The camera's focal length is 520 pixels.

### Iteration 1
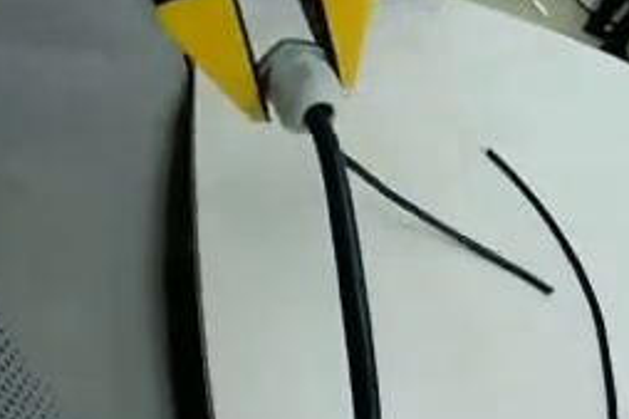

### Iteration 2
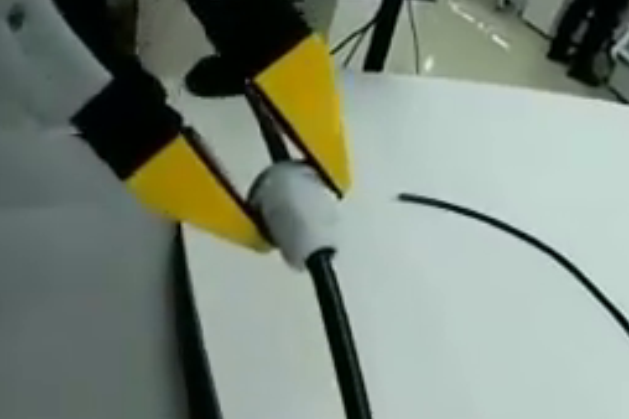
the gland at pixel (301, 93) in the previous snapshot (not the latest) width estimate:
20mm
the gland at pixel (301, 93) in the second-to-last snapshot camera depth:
141mm
